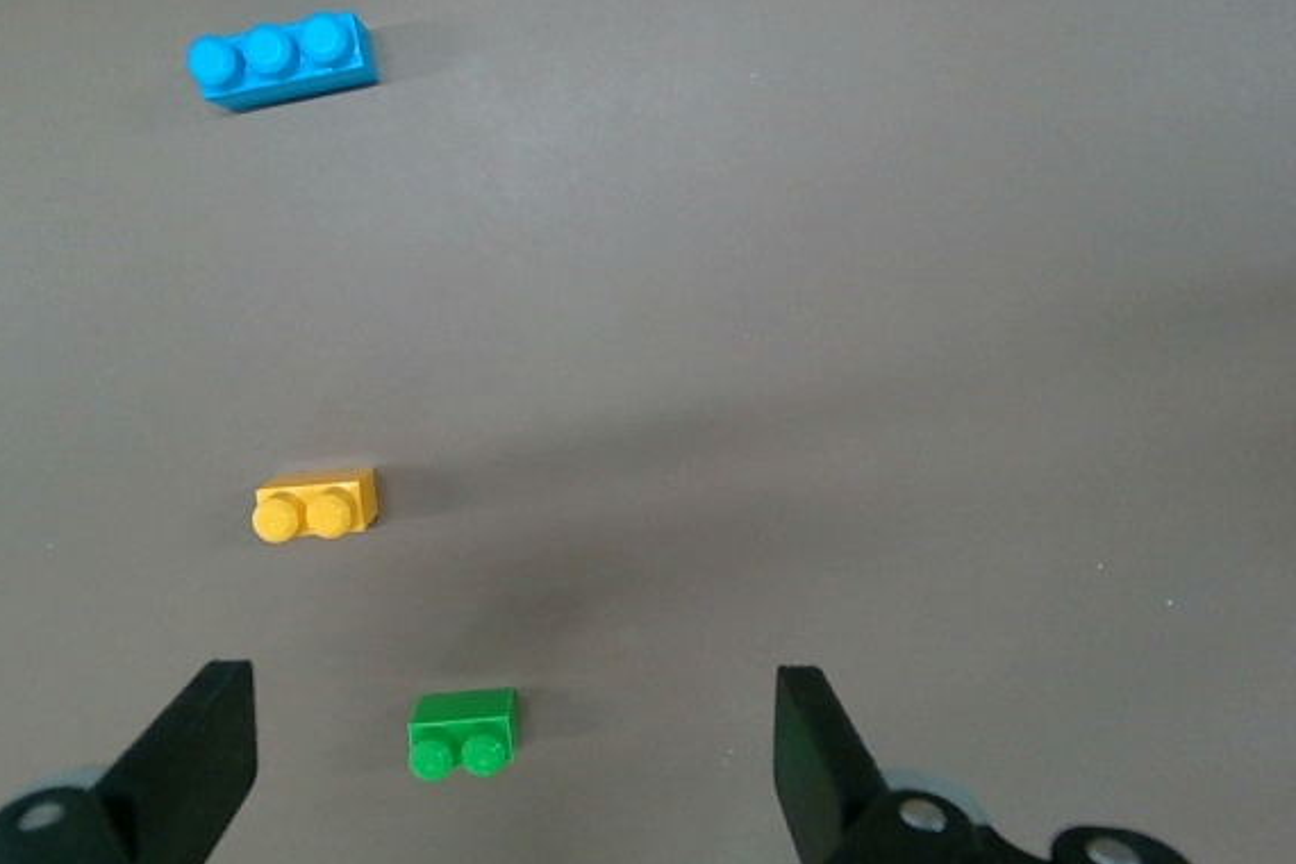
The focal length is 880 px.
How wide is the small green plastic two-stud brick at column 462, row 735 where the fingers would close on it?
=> Around 6.5 cm
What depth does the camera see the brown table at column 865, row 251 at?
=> Around 54.2 cm
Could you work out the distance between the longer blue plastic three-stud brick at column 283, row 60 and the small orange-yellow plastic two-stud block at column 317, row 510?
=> Around 25.4 cm
